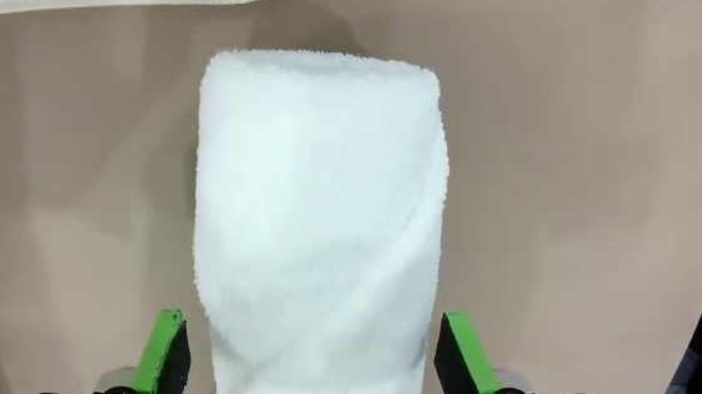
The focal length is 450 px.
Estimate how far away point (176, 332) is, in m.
0.118
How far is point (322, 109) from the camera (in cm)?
10.1
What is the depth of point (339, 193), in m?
0.106
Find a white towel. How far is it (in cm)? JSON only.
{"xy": [322, 167], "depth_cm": 10.4}
